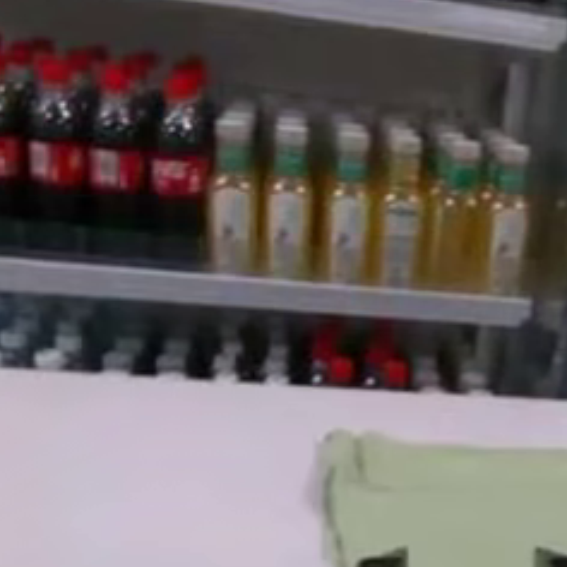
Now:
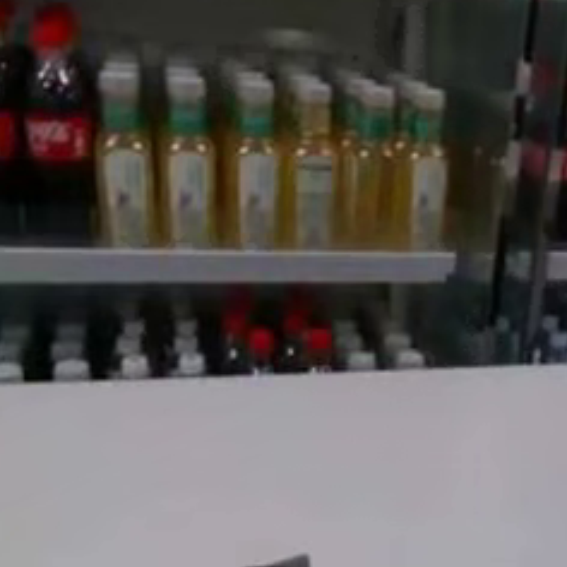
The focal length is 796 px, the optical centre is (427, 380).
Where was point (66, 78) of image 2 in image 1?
[188, 124]
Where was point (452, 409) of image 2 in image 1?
[454, 426]
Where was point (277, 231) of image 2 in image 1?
[364, 269]
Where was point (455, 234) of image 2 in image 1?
[531, 282]
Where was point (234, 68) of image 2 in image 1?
[337, 120]
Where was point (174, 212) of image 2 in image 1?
[272, 246]
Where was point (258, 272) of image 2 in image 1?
[343, 305]
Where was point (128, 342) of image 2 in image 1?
[224, 359]
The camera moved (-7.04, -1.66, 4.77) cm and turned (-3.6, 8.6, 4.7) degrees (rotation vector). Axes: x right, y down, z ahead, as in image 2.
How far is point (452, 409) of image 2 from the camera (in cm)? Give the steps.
Match in image 1: (454, 426)
Lens distortion: small
Without the rotation = (454, 426) rotated by (3.6, -8.6, -4.7) degrees = (336, 379)
Disparity in x = 336 - 452 = -116 px
Pixels from centre = 336 - 427 = -91 px
Depth = (focal length * move right - pixels from centre * move ahead) / disparity = (796 * (-7.04) - (-91) * 4.77) / (-116) = (-5603.84 - (-434.07)) / (-116) = -5169.77 / (-116) = 44.6 cm
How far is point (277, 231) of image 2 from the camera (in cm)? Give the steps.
Match in image 1: (364, 269)
Lens distortion: small
Without the rotation = (364, 269) rotated by (3.6, -8.6, -4.7) degrees = (229, 225)
Disparity in x = 229 - 277 = -48 px
Pixels from centre = 229 - 427 = -198 px
Depth = (focal length * move right - pixels from centre * move ahead) / disparity = (796 * (-7.04) - (-198) * 4.77) / (-48) = (-5603.84 - (-944.46)) / (-48) = -4659.38 / (-48) = 97.1 cm
